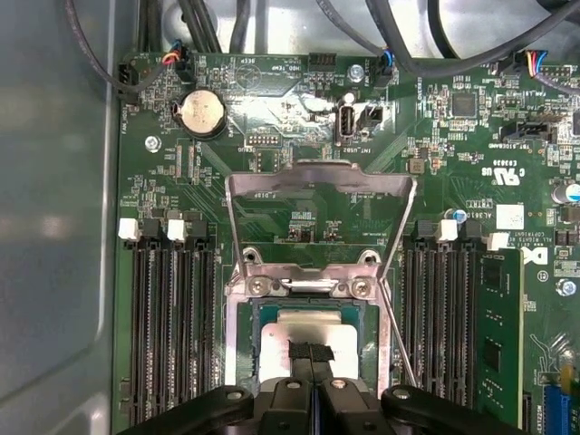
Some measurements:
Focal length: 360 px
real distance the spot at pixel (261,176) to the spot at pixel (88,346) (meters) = 0.11
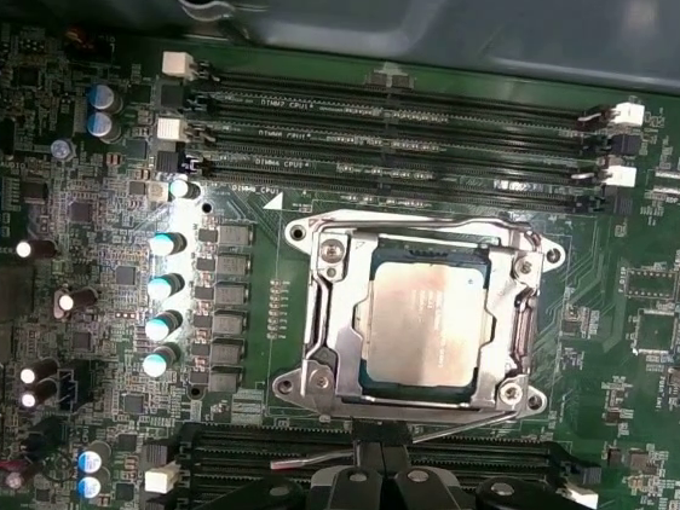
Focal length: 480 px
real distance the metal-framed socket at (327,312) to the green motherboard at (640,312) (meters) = 0.12
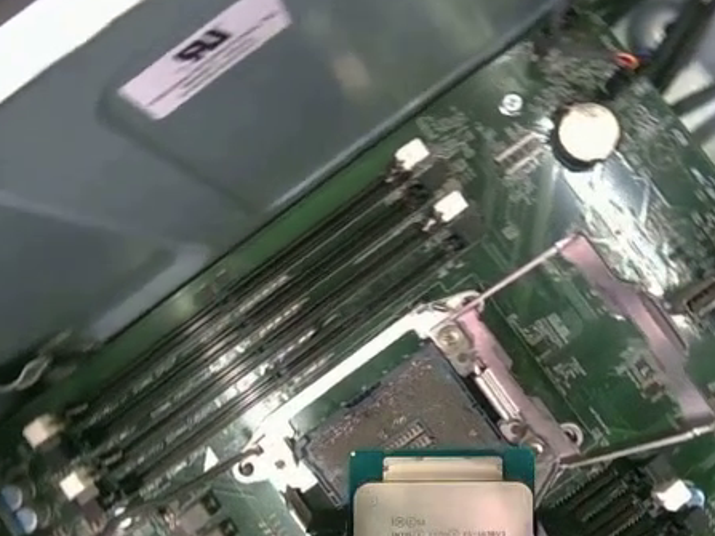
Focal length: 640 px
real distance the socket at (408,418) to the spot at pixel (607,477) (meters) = 0.07
